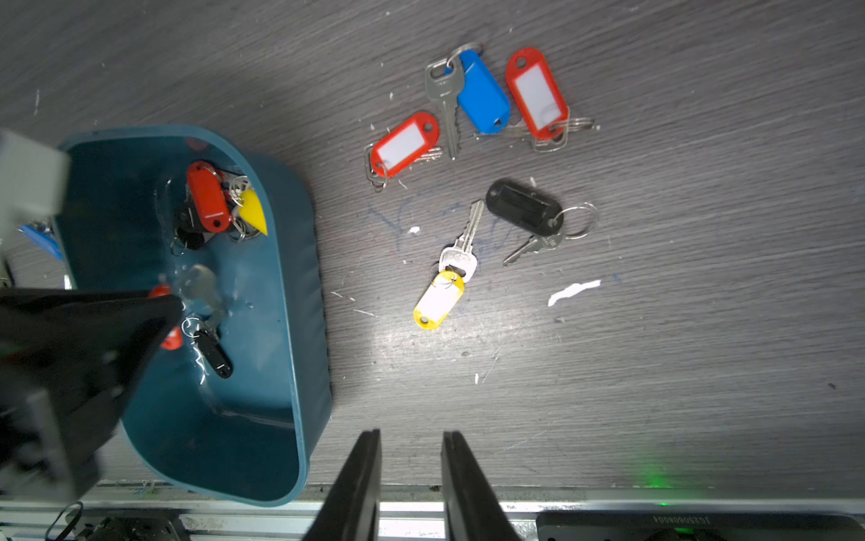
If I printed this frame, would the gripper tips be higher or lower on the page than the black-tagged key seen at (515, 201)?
lower

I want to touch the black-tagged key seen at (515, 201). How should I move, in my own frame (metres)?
0.058 m to the right / 0.040 m up / 0.126 m forward

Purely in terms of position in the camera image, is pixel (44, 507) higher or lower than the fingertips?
lower

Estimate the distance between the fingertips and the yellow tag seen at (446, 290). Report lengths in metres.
0.126 m

